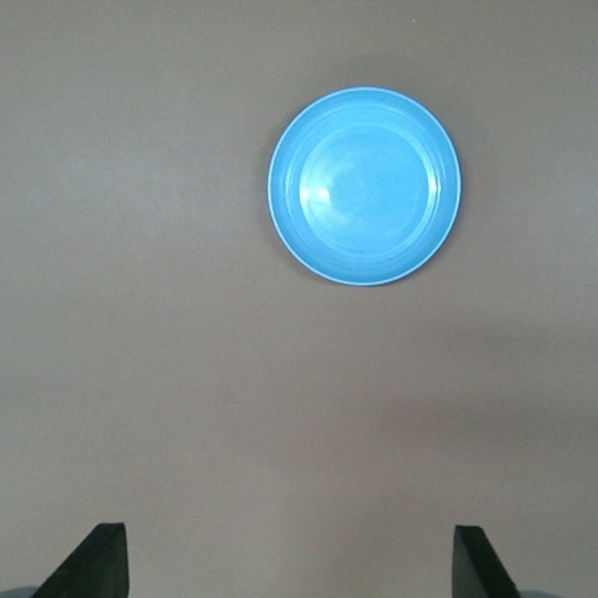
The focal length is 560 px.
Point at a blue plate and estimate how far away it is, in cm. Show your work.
Position in the image: (366, 164)
Edge pixels: (364, 87), (364, 284)
Span in pixels = 284 - 87 = 197 px
Actual span ≈ 19.9 cm
Depth = focal length × actual span / span in pixels = 560 × 19.9 / 197 = 56.6 cm
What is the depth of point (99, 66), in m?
0.583
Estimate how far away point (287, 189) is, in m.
0.587
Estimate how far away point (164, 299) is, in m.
0.625
